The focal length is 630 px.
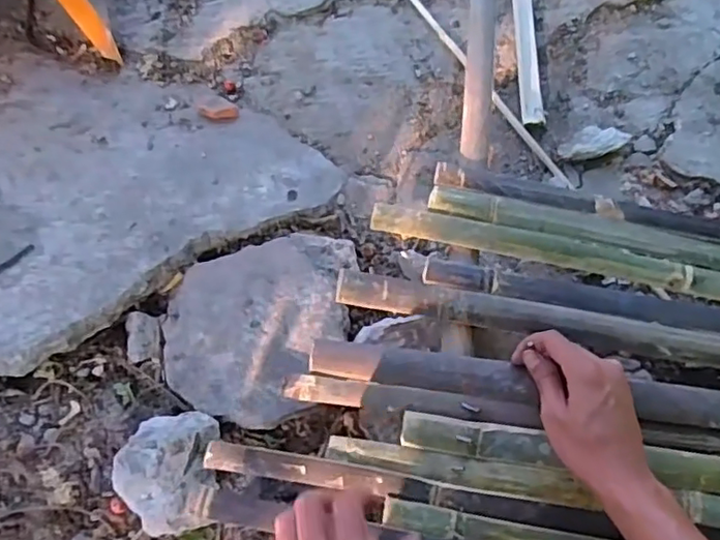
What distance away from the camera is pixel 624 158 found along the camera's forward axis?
0.79 metres

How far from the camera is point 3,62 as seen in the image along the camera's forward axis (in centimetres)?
88.2

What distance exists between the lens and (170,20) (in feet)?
3.03

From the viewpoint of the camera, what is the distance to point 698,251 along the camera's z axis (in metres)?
0.63

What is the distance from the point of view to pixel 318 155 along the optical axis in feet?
2.62

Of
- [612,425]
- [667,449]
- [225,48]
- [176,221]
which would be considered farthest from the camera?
[225,48]

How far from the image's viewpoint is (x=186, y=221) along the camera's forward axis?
0.72 m

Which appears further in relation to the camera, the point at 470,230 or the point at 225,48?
the point at 225,48

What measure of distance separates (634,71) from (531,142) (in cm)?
19.8

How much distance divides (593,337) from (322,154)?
0.40m

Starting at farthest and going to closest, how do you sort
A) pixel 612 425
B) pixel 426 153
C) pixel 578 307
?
1. pixel 426 153
2. pixel 578 307
3. pixel 612 425

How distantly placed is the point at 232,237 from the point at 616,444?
454mm

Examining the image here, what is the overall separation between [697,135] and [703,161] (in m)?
0.04

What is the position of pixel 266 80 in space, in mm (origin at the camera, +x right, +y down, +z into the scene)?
(-129, -264, 869)

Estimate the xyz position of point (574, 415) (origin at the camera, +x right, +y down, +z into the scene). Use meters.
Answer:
(0.177, 0.119, 0.512)

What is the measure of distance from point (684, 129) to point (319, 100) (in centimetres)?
47.9

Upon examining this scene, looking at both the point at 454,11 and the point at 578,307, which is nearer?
the point at 578,307

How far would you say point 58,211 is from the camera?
2.379 feet

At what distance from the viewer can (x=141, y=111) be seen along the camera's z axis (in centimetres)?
83.2

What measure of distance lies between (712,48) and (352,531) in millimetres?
818

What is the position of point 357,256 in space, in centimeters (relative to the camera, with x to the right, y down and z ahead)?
(-0.2, -1.6, 70.7)

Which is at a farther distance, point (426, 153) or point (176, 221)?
point (426, 153)

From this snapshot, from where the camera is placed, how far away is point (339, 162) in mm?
793
